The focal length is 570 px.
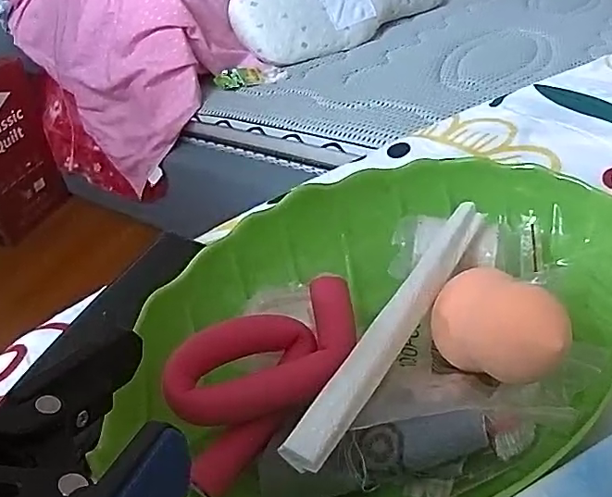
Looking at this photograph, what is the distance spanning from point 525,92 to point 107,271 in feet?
4.224

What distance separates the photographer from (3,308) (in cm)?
143.6

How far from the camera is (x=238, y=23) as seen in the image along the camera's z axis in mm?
1332

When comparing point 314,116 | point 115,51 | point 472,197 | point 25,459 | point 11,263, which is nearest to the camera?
point 25,459

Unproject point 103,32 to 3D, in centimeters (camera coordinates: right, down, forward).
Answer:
(-51.6, -51.6, 127.1)

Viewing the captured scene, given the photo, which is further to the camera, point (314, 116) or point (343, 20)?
point (343, 20)

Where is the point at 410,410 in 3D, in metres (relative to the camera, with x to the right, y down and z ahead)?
(0.031, 0.050, 0.168)

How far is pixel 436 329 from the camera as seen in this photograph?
0.196 metres

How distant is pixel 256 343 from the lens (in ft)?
0.690

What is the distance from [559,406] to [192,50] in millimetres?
1260

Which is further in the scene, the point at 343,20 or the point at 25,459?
the point at 343,20

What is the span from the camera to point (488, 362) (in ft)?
0.572

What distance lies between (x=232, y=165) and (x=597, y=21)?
3.996ft

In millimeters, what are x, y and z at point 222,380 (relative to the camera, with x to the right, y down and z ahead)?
(-33, 50, 214)

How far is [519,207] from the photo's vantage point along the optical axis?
264 mm

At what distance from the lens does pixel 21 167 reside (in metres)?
1.618

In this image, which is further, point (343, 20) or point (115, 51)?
point (343, 20)

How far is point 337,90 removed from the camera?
1247 mm

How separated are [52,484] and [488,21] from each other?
1702 millimetres

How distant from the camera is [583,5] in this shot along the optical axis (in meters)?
1.674

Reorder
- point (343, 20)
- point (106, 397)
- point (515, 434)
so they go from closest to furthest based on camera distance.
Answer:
point (106, 397)
point (515, 434)
point (343, 20)

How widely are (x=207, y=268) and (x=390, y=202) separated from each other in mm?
95

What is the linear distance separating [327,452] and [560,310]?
0.085 meters
